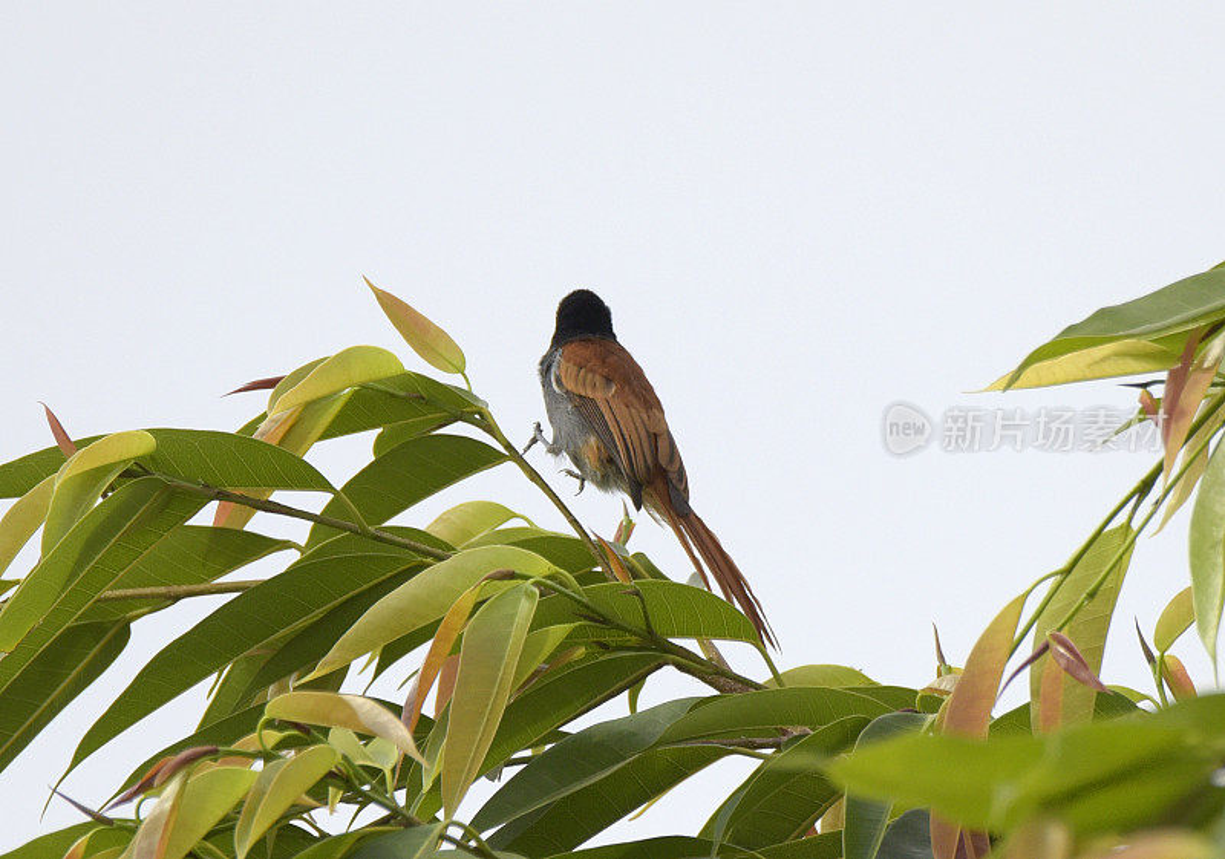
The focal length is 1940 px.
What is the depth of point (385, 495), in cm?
102.1
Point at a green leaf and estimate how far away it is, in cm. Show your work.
Position in the image: (248, 627)
Edge pixels: (71, 764), (392, 547)
Size in the image = sqrt((392 - 71)^2 + (764 - 547)^2) = 387 px
Physical size: about 18.7 cm
Depth = focal length * physical size / size in the image = 1940 * 18.7 / 387 = 93.7 cm
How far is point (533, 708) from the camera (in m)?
0.903
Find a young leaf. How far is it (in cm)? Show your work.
Position in the image: (427, 599)
Edge pixels: (314, 672), (522, 550)
Size in the image = sqrt((522 - 314)^2 + (672 - 550)^2) = 241 px
Physical size: about 10.1 cm
Depth = focal length * physical size / size in the image = 1940 * 10.1 / 241 = 81.3 cm
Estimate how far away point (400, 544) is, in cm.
93.7
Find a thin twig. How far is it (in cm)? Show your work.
Position in the image: (303, 515)
Edge pixels: (153, 475), (450, 555)
Size in the image = sqrt((450 - 153)^2 + (555 - 475)^2) = 308 px
Physical size: about 14.7 cm
Depth = focal length * physical size / size in the image = 1940 * 14.7 / 308 = 92.6 cm
